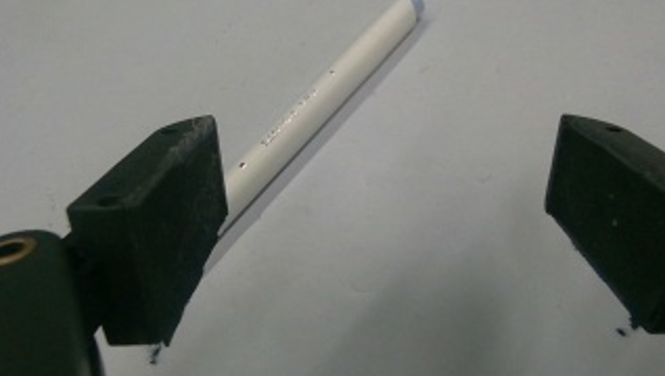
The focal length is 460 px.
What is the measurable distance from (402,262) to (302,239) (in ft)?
0.112

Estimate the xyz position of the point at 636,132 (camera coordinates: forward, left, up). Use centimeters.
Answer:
(13.3, -9.4, 1.7)

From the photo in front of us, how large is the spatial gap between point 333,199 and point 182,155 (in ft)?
0.232

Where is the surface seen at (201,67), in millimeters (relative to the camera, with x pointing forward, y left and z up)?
(214, 60, 56)

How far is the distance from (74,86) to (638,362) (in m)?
0.259

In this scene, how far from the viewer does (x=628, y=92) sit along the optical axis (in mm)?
141

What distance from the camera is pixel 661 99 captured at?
136 millimetres

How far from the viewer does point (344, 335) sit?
12.8cm

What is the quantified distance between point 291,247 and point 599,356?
90 millimetres

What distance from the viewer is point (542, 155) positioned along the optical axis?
138 millimetres

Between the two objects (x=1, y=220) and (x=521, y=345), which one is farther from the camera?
(x=1, y=220)

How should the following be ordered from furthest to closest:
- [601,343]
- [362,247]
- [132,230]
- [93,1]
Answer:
1. [93,1]
2. [362,247]
3. [601,343]
4. [132,230]

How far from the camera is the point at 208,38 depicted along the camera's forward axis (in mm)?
226

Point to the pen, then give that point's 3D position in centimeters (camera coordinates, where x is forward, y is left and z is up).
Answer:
[325,105], at (16.7, 0.2, 3.0)

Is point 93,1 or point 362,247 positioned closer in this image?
point 362,247

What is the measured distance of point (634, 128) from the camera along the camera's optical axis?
0.134 metres

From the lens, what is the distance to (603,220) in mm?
85

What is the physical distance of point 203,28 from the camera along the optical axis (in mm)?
232
